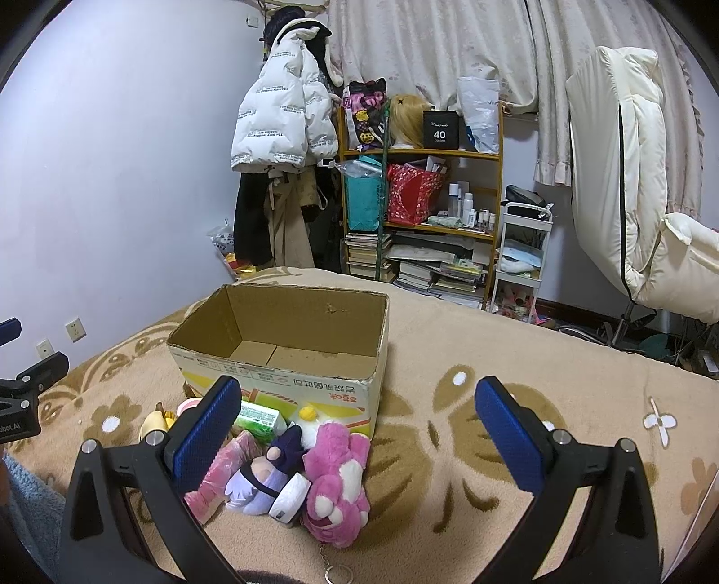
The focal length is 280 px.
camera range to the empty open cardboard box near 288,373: 233 mm
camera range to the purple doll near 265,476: 196 mm
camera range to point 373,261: 1219 mm
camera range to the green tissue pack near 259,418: 250 mm
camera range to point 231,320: 397 mm
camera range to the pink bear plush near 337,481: 190 mm
